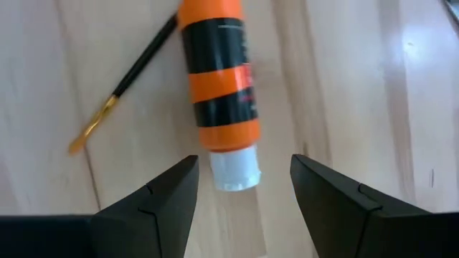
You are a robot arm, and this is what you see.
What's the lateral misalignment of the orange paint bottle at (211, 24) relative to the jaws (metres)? Left 0.019 metres
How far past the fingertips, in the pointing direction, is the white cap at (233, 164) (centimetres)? 1.5 centimetres
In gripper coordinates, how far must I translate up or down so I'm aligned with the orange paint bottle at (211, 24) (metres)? Up 0.063 metres
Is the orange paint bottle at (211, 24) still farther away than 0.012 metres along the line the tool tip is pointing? Yes
